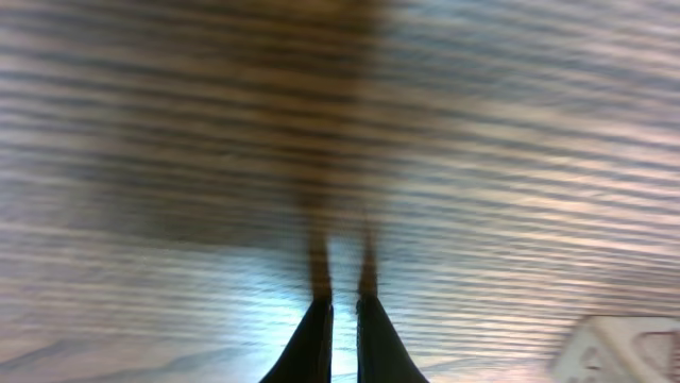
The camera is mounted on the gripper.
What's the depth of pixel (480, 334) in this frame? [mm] approx. 104 millimeters
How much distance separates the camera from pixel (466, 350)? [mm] approx. 107 millimeters
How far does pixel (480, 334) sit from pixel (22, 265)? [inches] approx. 4.9 inches
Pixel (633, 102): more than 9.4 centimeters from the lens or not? no
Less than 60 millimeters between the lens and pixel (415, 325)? no
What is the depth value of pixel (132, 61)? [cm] approx. 6.1 centimeters
